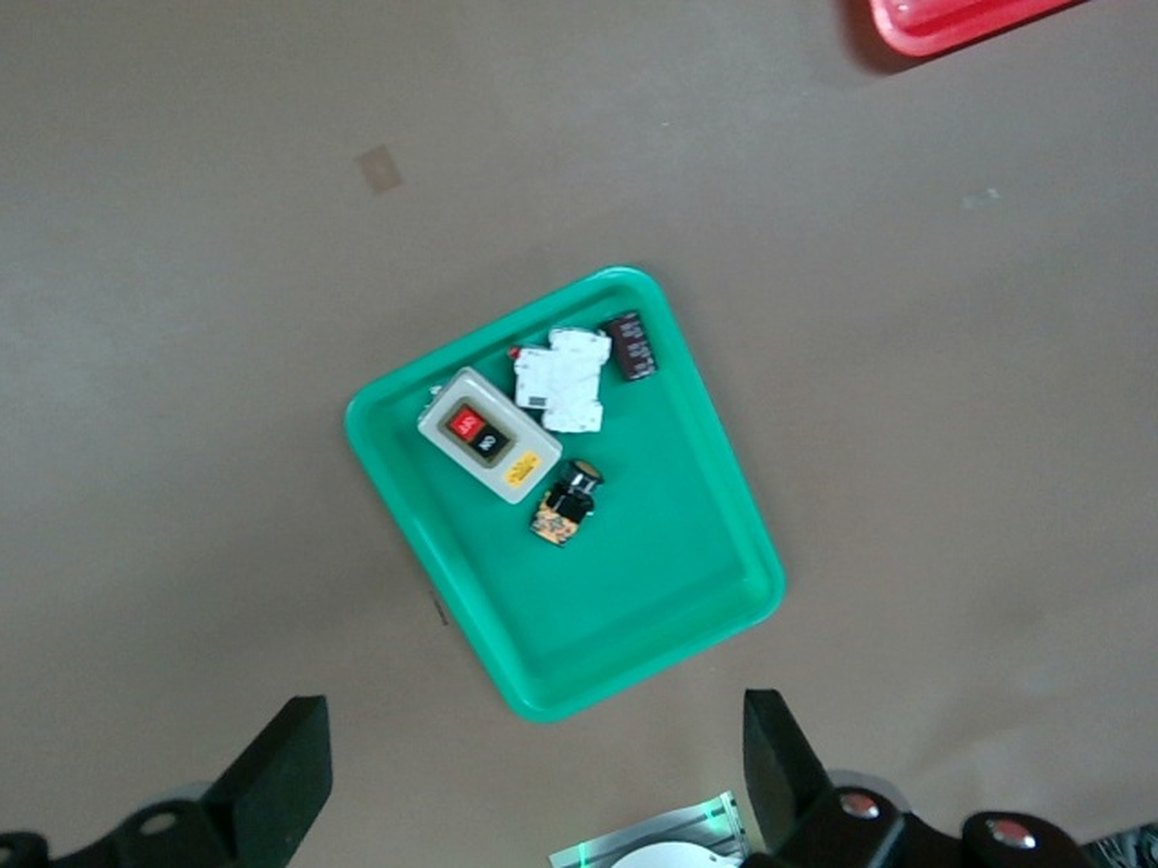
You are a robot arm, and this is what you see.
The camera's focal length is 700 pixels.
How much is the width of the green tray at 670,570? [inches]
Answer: Something like 10.4 in.
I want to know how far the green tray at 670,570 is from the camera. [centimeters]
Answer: Somewhere near 62.1 cm.
